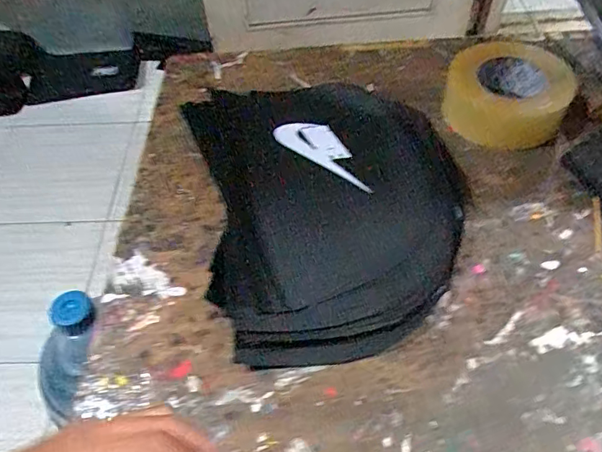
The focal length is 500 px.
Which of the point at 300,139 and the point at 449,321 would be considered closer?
the point at 449,321

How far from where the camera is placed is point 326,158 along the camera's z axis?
1.756 feet

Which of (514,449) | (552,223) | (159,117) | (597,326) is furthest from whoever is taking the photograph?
(159,117)

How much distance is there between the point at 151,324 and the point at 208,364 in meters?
0.07

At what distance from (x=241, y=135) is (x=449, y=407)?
1.233 feet

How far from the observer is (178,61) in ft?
2.43

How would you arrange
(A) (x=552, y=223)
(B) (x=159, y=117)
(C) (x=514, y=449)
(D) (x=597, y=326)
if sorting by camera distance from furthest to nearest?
(B) (x=159, y=117), (A) (x=552, y=223), (D) (x=597, y=326), (C) (x=514, y=449)

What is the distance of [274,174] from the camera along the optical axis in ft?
1.79

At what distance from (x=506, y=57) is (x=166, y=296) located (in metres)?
0.47

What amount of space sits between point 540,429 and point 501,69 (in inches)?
15.49

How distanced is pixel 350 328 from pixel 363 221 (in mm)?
112

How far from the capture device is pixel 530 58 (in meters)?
0.58

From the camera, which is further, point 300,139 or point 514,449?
point 300,139

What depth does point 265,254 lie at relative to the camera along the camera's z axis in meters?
0.50

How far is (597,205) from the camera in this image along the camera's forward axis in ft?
1.68

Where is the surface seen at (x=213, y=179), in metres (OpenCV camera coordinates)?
(-0.099, -0.053, 0.559)

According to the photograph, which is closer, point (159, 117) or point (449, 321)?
point (449, 321)

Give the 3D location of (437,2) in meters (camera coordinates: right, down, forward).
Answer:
(0.435, -0.710, 1.575)

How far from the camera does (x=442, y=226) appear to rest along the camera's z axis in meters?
0.49

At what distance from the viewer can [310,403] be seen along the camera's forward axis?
16.24 inches

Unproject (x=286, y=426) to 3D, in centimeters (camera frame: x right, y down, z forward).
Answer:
(-1.2, 16.3, 40.2)

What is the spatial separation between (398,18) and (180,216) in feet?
4.26

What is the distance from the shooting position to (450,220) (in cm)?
49.7
